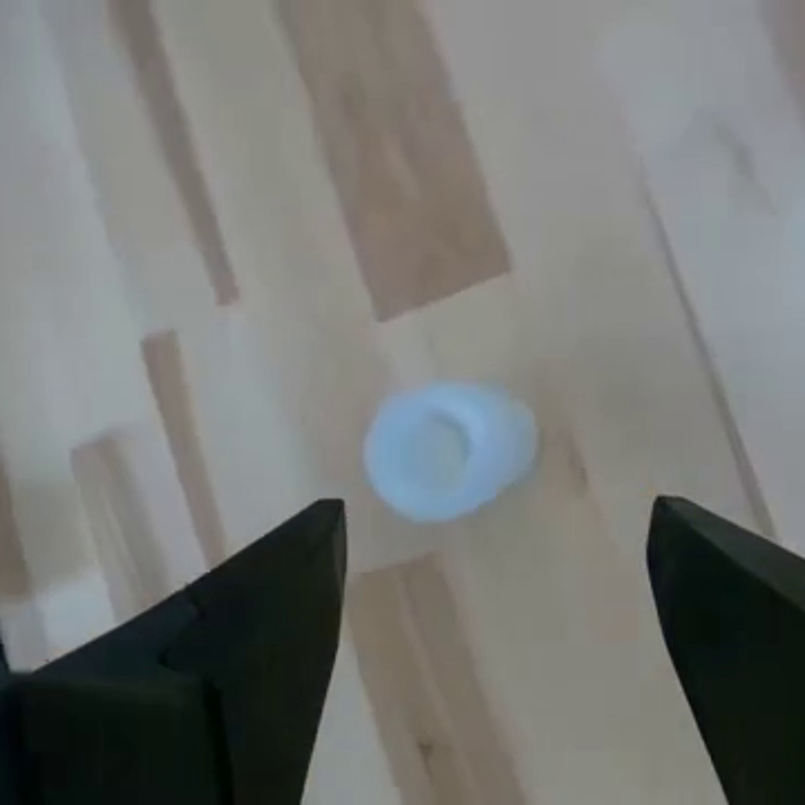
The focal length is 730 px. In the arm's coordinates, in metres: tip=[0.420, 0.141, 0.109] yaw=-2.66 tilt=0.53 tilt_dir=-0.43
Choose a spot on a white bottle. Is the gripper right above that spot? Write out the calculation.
White bottle: at (452, 439)
Spot straight below the gripper: (600, 490)
Error right in the picture: about -0.024 m
Error up in the picture: about 0.015 m
Picture right, in the arm's axes = (cos(yaw), sin(yaw)) = (cos(-2.66), sin(-2.66)) = (-0.886, -0.463)
Picture up, in the arm's axes = (-sin(yaw), cos(yaw)) = (0.463, -0.886)
Move = error right * picture right + error up * picture up = -0.024 * (-0.886, -0.463) + 0.015 * (0.463, -0.886) = (0.028, -0.002) m
New position = tip + move = (0.420, 0.141) + (0.028, -0.002) = (0.448, 0.139) m
Distance to move = sqrt(0.028^2 + (-0.002)^2) = 0.028 m
Lined up (within 0.02 m)? 0.028 >= 0.02, so no
